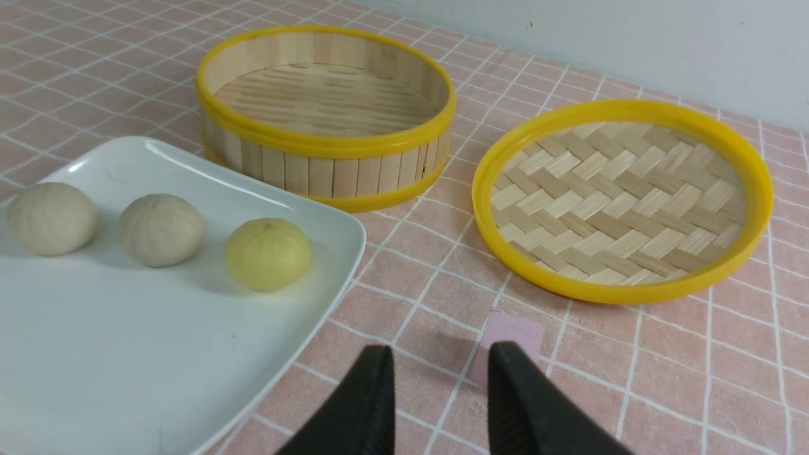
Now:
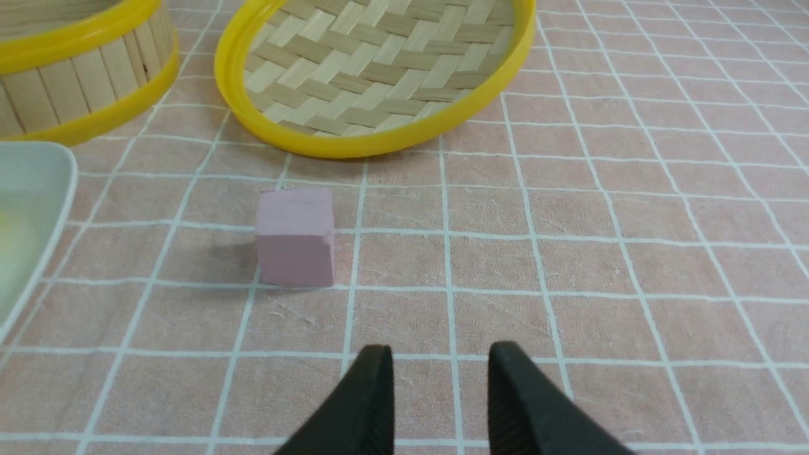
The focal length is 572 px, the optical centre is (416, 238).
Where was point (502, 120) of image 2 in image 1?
[705, 298]
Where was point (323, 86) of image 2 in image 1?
[553, 220]
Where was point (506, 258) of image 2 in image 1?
[675, 436]
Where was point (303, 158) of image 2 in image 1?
[521, 279]
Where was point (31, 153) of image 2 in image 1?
[336, 218]
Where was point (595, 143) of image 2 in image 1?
[791, 352]
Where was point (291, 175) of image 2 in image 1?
[508, 291]
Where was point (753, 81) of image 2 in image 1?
out of view
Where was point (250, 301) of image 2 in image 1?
[456, 389]
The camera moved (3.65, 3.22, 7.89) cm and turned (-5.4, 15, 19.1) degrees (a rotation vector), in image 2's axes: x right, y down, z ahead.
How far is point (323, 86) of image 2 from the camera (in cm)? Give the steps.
In image 1: (553, 220)
Lens distortion: small
Corrected for the turn = (553, 220) rotated by (5.4, -15, -19.1) degrees = (382, 149)
Shift in y = 149 - 86 = 63 px
Pixels from centre = 149 - 238 = -89 px
Depth = (focal length · move down - pixels from centre · move ahead) / shift = (572 · 3.22 - (-89) · 7.89) / 63 = (1841.84 - (-702.21)) / 63 = 2544.05 / 63 = 40.4 cm
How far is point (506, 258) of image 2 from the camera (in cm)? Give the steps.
In image 1: (675, 436)
Lens distortion: small
Corrected for the turn = (675, 436) rotated by (5.4, -15, -19.1) degrees = (545, 302)
Shift in y = 302 - 258 = 44 px
Pixels from centre = 302 - 238 = 64 px
Depth = (focal length · move down - pixels from centre · move ahead) / shift = (572 · 3.22 - 64 · 7.89) / 44 = (1841.84 - 504.96) / 44 = 1336.88 / 44 = 30.4 cm
